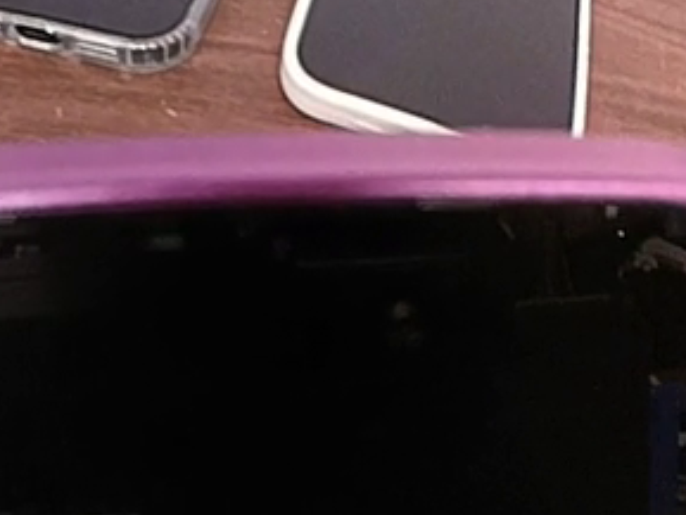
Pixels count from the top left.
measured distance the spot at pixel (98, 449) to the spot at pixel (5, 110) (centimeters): 16
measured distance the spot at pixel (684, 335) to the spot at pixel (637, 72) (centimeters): 20
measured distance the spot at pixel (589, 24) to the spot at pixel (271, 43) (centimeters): 10
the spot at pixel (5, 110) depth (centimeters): 18
